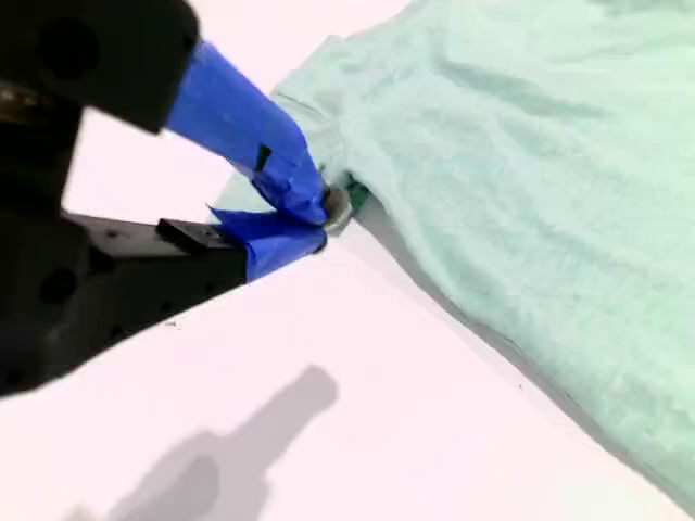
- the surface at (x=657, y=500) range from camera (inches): 4.0
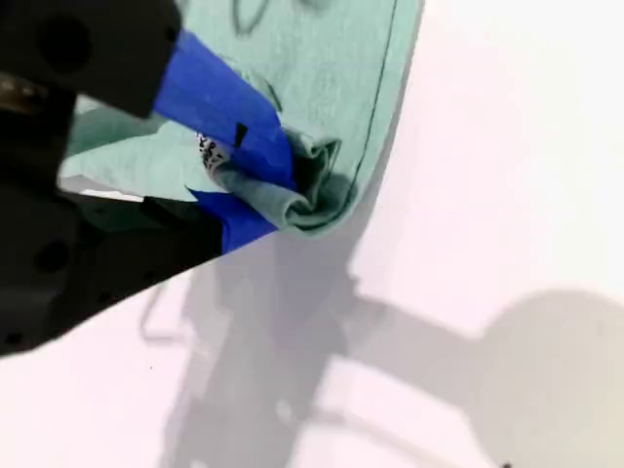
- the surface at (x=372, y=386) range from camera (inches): 3.7
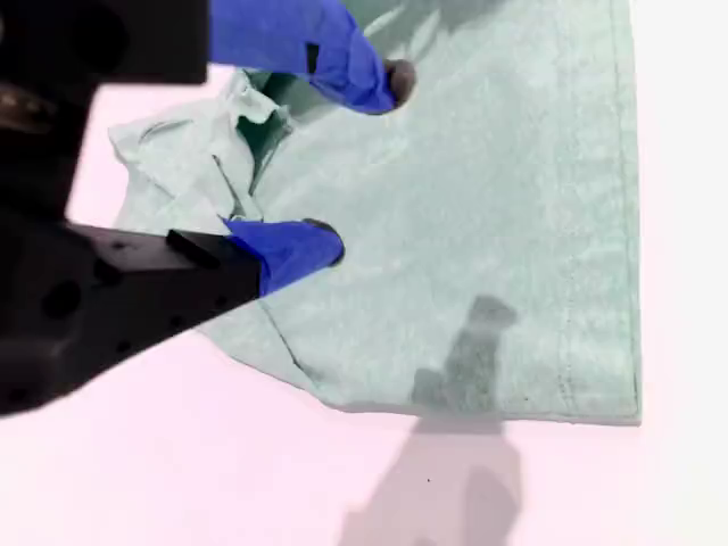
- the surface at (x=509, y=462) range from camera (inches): 5.0
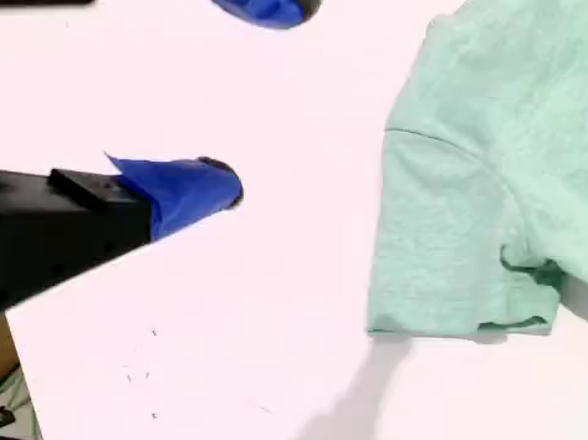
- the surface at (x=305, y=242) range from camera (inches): 8.3
